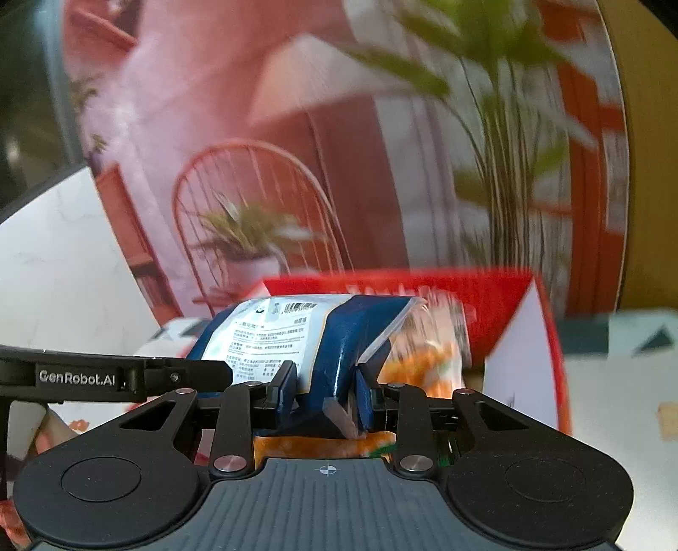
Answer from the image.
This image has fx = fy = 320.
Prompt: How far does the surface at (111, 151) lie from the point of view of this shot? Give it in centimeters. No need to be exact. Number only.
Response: 65

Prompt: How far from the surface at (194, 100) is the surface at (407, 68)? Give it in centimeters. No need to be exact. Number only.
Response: 40

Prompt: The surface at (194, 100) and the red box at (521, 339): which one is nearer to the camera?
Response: red box at (521, 339)

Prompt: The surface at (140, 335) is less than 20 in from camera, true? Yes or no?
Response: No

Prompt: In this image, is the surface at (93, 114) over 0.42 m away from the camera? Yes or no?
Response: Yes

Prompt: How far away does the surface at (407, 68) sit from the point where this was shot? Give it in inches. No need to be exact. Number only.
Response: 14

